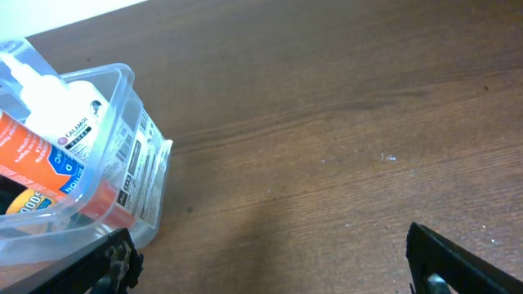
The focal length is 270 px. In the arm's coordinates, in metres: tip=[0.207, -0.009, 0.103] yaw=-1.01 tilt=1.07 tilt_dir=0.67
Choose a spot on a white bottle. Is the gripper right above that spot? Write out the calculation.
White bottle: pixel (68, 106)
Where the gripper would land: (291, 290)
Gap right in the picture: about -0.151 m
Gap up in the picture: about 0.111 m
Picture right, in the arm's axes = (cos(yaw), sin(yaw)) = (cos(-1.01), sin(-1.01)) = (0.532, -0.847)
Picture up, in the arm's axes = (-sin(yaw), cos(yaw)) = (0.847, 0.532)
Move = gap right * picture right + gap up * picture up = -0.151 * (0.532, -0.847) + 0.111 * (0.847, 0.532) = (0.014, 0.187) m
Goal = tip + move = (0.207, -0.009) + (0.014, 0.187) = (0.221, 0.178) m
Distance to move = sqrt(0.014^2 + 0.187^2) = 0.188 m
Lined up (within 0.02 m)? 0.188 >= 0.02, so no
